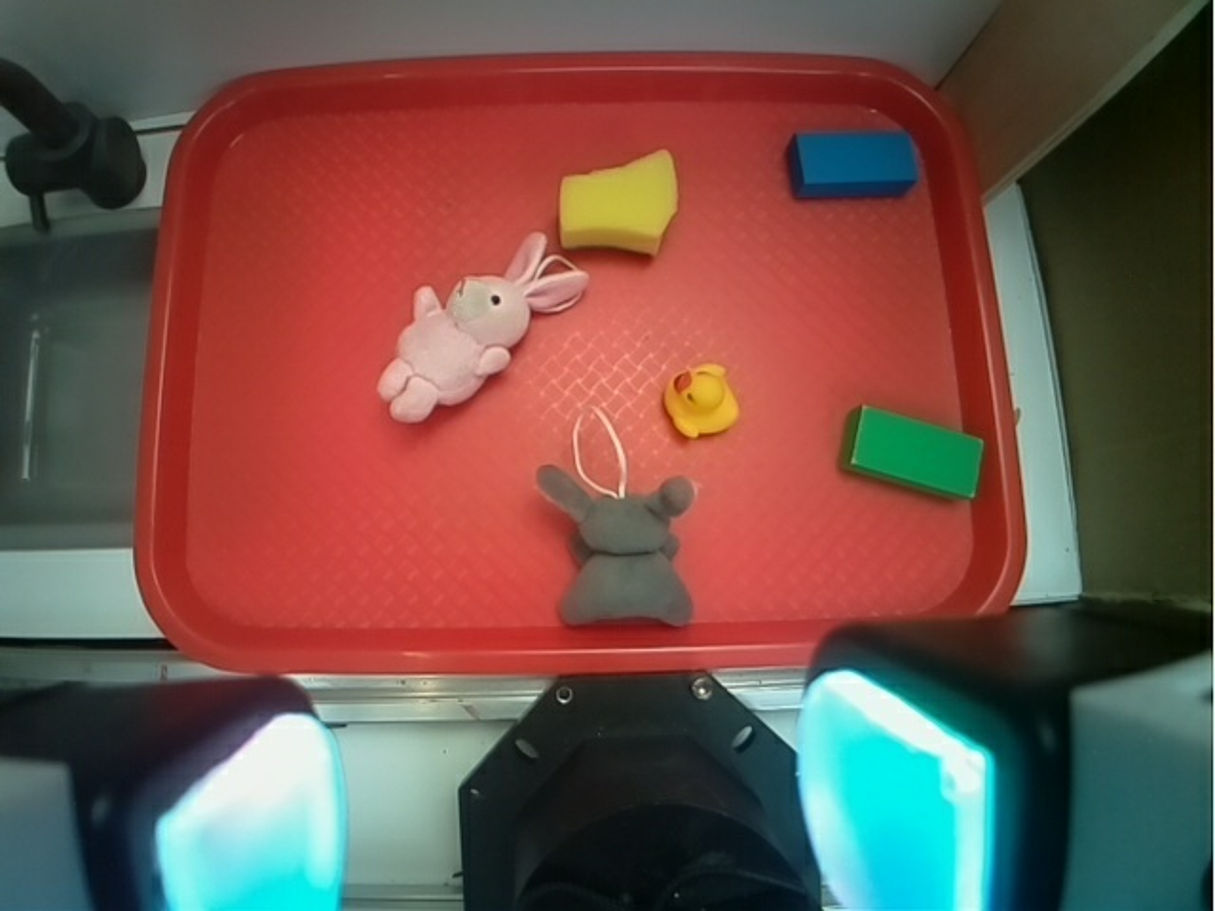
With x increasing toward the image's left edge, which of the yellow duck or the pink plush bunny located at (466,340) has the smaller x?
Answer:
The yellow duck.
If a sorter got both items wrong, which would it have put in the 'large' bin: the green block located at (912,450) or the red tray located at (287,532)?
Answer:
The green block.
Which of the red tray located at (287,532) or the blue block located at (855,166) would a compact lightbox less easily hold for photographing?
Answer:
The red tray.
If you ran np.fliplr on the photo, which side would the red tray located at (287,532) appear on, right or left?
Answer:
Right.
To put the green block located at (912,450) on the opposite side of the yellow duck in the camera's view, should it be moved right or left?
Answer:
Left.
If someone at the camera is told to take the rightmost of the two, which do they pick, the blue block located at (855,166) or the pale-yellow sponge wedge?
Answer:
The blue block.
